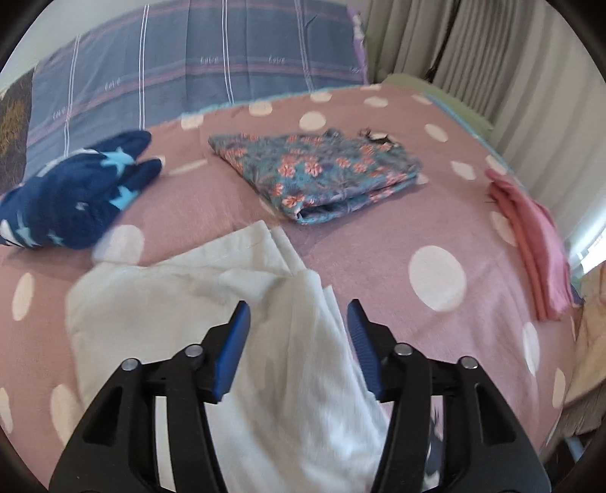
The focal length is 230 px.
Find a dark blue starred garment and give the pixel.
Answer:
(76, 197)

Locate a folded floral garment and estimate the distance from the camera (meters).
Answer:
[322, 175], 0.247 meters

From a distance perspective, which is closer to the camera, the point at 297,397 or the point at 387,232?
the point at 297,397

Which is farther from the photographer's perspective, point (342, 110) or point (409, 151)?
point (342, 110)

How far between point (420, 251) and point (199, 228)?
23.2 centimetres

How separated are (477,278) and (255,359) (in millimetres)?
243

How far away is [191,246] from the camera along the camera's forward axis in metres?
0.21

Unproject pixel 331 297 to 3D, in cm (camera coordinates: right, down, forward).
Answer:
(2.5, 4.2, 18.6)

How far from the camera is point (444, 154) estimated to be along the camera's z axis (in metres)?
0.43

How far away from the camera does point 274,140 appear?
13.48 inches

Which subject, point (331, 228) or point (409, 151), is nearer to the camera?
point (331, 228)

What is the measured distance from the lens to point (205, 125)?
0.51 meters

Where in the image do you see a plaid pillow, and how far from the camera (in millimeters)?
(189,68), 541 millimeters

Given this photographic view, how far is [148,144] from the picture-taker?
10.41 inches

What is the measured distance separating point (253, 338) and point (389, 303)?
0.12m

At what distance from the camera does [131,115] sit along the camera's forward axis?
513 millimetres

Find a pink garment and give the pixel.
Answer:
(534, 235)

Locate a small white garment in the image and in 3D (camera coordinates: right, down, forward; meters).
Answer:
(212, 303), at (-0.073, 0.047, 0.179)

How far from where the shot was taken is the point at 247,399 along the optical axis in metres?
0.14

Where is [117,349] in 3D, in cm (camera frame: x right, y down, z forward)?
(-15.8, 8.9, 13.9)

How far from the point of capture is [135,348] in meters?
0.14

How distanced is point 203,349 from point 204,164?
30.6 cm

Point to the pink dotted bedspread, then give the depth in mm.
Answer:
[378, 235], 235 mm
